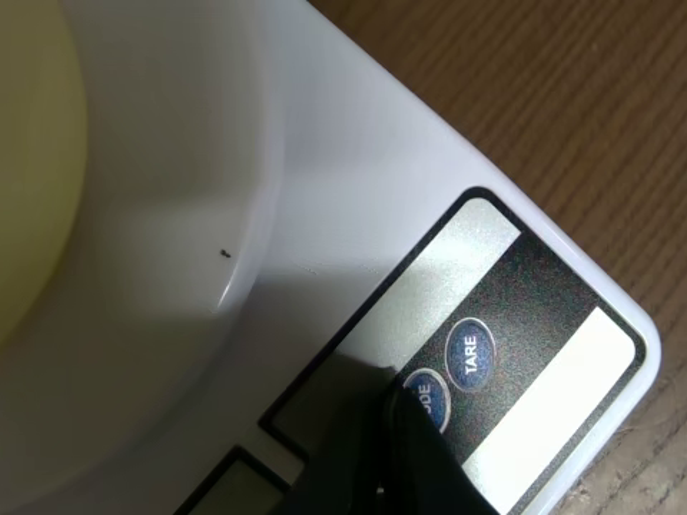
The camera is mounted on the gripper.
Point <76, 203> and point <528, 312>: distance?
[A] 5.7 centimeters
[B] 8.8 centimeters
B
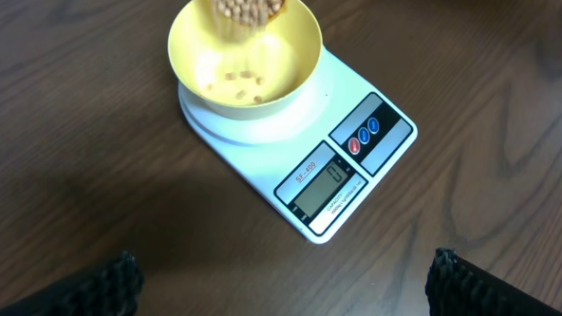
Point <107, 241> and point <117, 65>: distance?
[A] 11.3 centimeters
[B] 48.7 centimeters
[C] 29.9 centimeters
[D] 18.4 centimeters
D
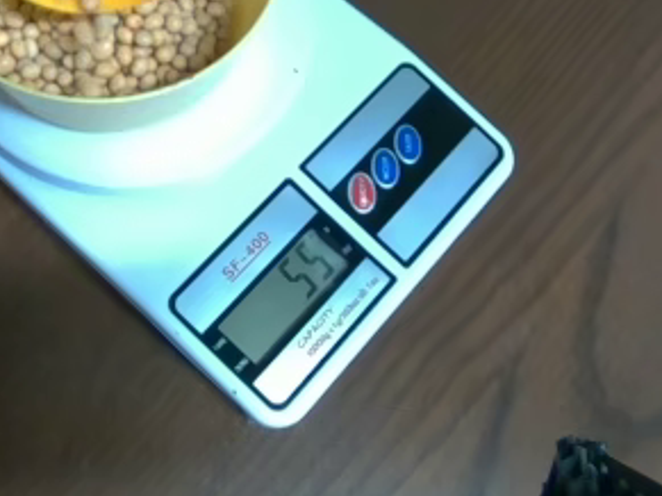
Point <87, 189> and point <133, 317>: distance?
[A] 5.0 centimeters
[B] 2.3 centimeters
A
